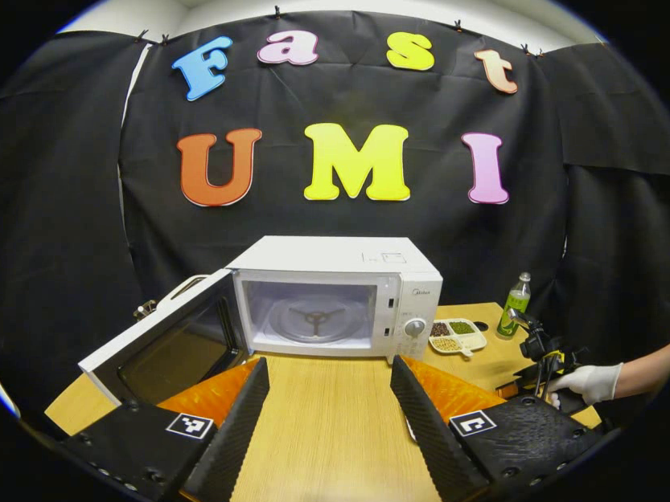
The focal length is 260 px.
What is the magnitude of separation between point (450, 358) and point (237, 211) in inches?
30.61

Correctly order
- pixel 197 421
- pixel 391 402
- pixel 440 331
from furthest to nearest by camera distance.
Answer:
1. pixel 440 331
2. pixel 391 402
3. pixel 197 421

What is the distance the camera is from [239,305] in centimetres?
47.9

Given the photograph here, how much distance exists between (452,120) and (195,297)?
93.3 centimetres

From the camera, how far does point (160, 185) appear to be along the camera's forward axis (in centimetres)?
73.5

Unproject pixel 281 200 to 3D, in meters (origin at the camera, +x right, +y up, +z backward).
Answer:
(-0.170, 0.185, -0.799)

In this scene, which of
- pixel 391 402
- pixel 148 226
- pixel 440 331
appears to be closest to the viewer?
pixel 391 402

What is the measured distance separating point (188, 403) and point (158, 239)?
92.8cm

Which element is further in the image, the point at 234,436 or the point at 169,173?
the point at 169,173

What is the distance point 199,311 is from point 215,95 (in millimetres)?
830

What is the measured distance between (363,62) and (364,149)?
0.399 metres

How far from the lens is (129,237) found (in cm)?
73.3

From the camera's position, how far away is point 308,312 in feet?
2.097

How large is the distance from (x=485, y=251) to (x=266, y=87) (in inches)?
39.58

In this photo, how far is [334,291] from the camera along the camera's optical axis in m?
0.681

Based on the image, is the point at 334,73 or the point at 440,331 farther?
the point at 334,73

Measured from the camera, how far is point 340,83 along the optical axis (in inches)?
27.58

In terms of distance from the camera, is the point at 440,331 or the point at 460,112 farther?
the point at 460,112

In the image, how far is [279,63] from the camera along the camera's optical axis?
65.8cm

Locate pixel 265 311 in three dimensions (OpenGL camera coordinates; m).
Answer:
(-0.173, -0.169, -0.604)

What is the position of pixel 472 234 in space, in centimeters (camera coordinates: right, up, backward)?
(48.0, 6.5, -80.4)

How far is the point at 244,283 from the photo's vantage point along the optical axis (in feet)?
1.565

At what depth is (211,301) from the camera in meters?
0.383
